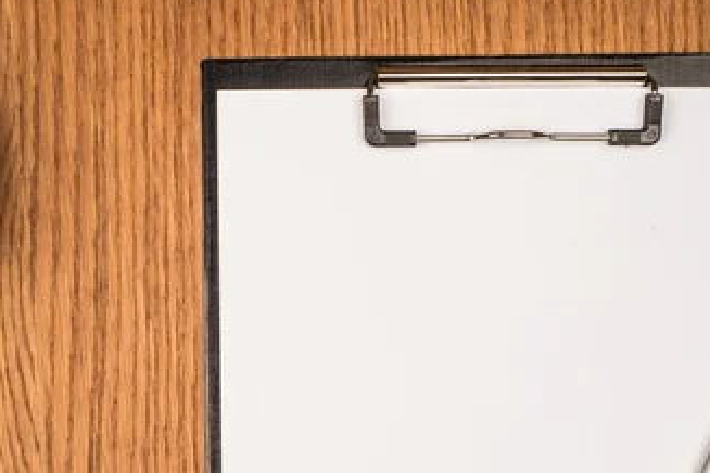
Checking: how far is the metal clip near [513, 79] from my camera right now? ~499 millimetres
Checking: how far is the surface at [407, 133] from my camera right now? ~496 millimetres
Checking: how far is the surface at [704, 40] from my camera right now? ~501 millimetres
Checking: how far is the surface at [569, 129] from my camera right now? ~500 millimetres
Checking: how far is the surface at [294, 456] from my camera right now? ~500 millimetres
